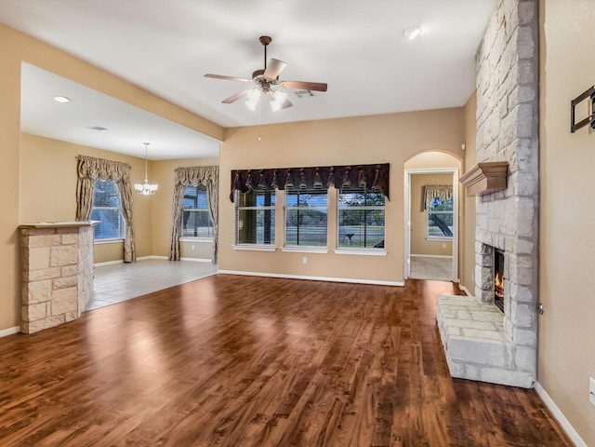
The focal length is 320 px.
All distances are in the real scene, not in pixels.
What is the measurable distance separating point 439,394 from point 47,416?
8.29 ft

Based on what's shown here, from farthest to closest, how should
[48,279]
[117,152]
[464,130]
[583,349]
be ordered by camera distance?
[117,152], [464,130], [48,279], [583,349]

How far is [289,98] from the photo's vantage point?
5.14 metres

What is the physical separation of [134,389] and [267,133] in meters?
5.39

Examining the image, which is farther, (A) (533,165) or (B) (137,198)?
(B) (137,198)

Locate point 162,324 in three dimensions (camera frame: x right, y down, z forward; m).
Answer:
(-1.54, 1.15, 3.68)

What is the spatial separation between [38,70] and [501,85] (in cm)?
472

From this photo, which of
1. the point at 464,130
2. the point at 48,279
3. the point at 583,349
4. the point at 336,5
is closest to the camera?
the point at 583,349

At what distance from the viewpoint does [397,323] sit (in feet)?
12.4

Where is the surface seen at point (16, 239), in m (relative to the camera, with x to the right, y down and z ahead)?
(-2.91, 0.17, 3.34)

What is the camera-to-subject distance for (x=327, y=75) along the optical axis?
430cm

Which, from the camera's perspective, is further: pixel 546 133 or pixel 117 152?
pixel 117 152

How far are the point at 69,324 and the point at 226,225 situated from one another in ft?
12.0

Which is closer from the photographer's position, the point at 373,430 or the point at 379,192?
the point at 373,430

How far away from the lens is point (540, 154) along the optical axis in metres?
2.30

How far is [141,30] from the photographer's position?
10.8 feet

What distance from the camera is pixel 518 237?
7.73 ft

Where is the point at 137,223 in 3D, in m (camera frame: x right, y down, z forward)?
(-4.47, -0.01, 9.00)

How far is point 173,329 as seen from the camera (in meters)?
3.52

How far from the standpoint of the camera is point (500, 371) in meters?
2.38

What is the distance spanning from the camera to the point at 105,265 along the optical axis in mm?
8055

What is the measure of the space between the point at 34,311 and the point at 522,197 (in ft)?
15.3

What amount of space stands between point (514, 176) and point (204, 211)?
798 cm
